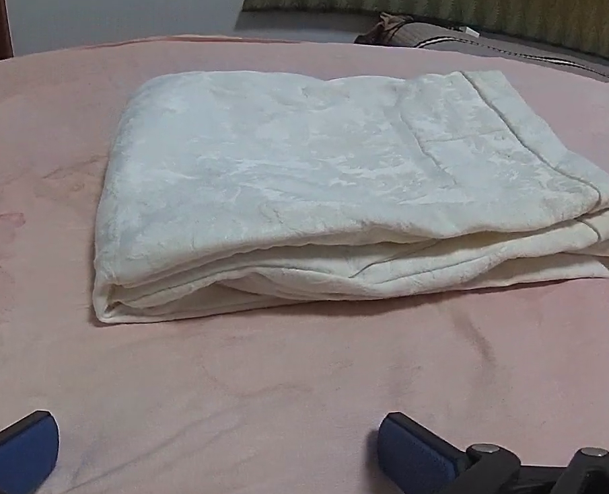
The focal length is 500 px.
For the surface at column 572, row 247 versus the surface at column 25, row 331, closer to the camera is the surface at column 25, row 331.
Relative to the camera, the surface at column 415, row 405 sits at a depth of 159 millimetres.
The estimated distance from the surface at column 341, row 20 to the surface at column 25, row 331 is 1383 millimetres.
